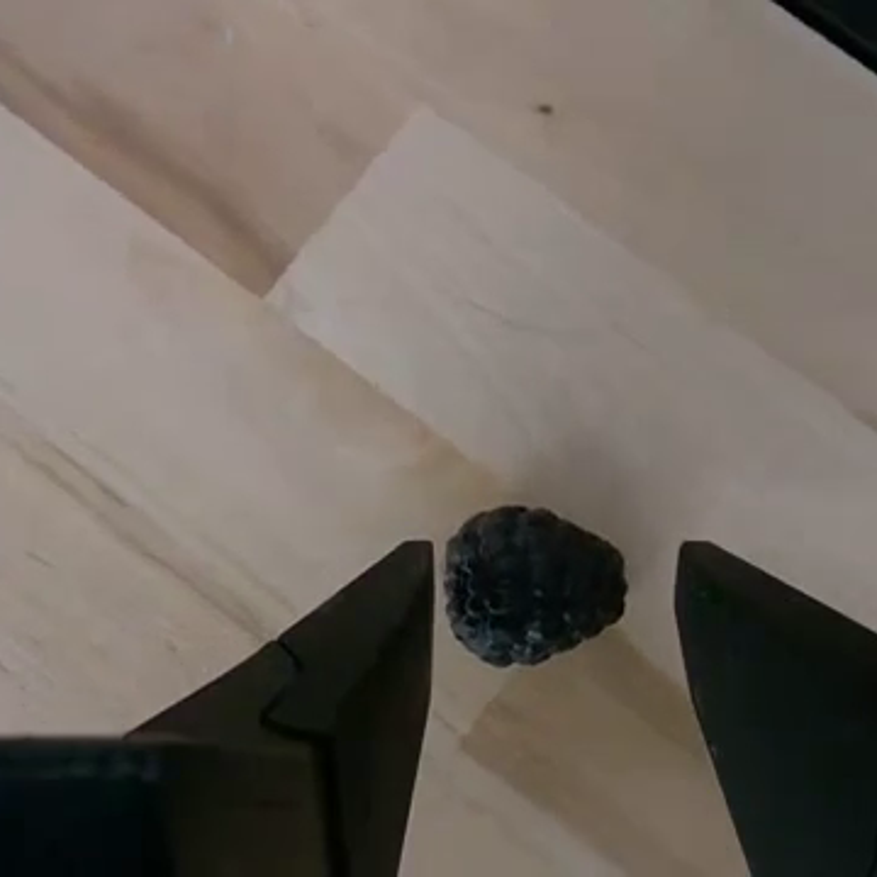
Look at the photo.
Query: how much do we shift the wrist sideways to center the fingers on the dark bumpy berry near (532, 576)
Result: 0.2 inches to the left
